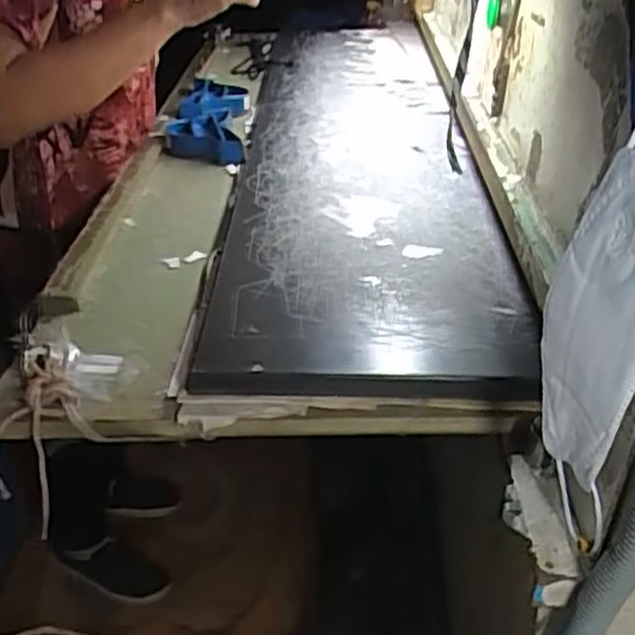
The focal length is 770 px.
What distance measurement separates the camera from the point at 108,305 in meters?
0.755

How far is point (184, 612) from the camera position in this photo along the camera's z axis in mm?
1439

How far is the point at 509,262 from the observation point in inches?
30.32

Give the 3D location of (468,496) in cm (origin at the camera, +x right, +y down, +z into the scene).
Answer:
(31.1, 36.8, 157.3)

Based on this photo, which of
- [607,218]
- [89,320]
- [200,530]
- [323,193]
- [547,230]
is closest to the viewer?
[607,218]

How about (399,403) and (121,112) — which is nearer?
(399,403)

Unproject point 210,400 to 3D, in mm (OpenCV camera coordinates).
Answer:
(-82, 64, 597)

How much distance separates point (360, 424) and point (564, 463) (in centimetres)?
17.0

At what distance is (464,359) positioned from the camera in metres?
0.620

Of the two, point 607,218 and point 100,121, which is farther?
point 100,121

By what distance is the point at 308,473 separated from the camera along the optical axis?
1632 millimetres

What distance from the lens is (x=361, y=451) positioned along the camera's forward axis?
159.4 centimetres

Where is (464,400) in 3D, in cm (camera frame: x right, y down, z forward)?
(11.6, 6.5, 60.3)

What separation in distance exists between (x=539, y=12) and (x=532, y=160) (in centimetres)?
17.9

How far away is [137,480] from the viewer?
165.0 centimetres

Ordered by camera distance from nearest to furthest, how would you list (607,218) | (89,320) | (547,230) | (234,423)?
(607,218), (234,423), (547,230), (89,320)

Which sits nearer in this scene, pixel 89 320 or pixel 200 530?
pixel 89 320

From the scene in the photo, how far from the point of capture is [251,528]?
1.627 m

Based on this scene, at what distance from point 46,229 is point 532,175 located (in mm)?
604

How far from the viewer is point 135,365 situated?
653mm

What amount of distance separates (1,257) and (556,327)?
877mm

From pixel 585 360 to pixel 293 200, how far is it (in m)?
0.532

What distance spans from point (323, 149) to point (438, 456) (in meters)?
0.734
